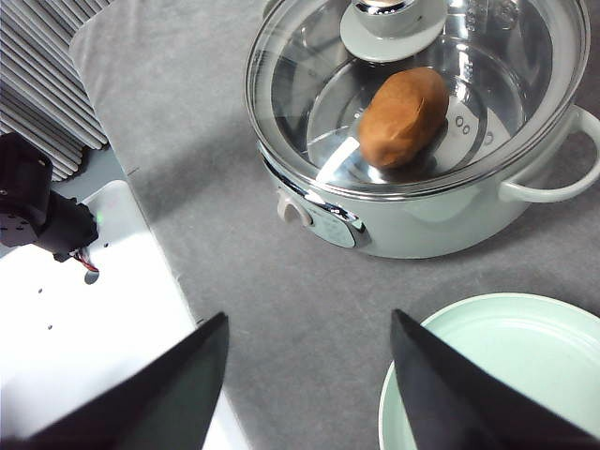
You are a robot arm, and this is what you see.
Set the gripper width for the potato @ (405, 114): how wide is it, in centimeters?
The breadth of the potato @ (405, 114) is about 6.0 cm.
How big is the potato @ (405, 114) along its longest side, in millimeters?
Taking its longest dimension, the potato @ (405, 114) measures about 90 mm.
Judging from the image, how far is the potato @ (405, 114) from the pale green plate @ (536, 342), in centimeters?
The vector from the potato @ (405, 114) to the pale green plate @ (536, 342) has a length of 20.4 cm.
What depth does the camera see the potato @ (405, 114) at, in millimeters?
Looking through the camera, the potato @ (405, 114) is about 329 mm away.
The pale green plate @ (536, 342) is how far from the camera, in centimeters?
Along the camera's viewing axis, the pale green plate @ (536, 342) is 33.0 cm out.
